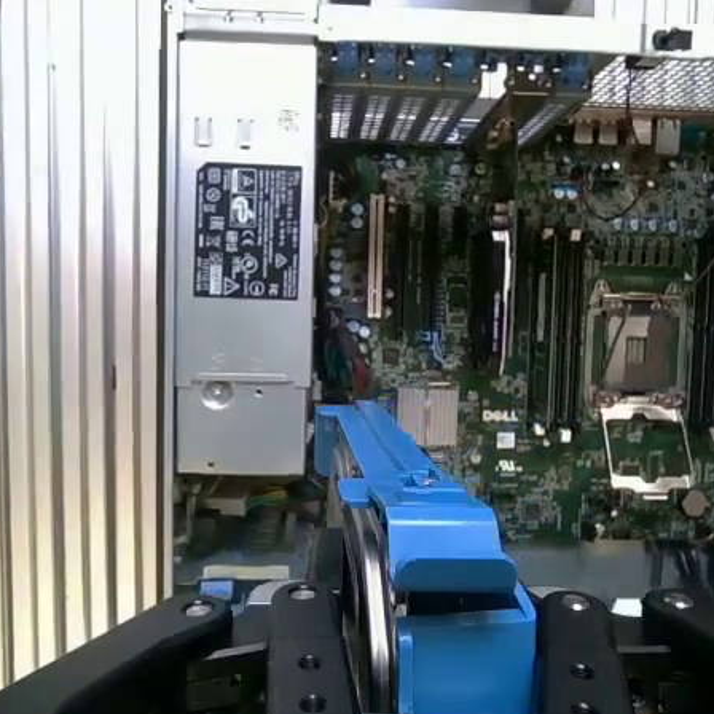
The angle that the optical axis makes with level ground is 85°.
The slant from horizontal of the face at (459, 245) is 3°.
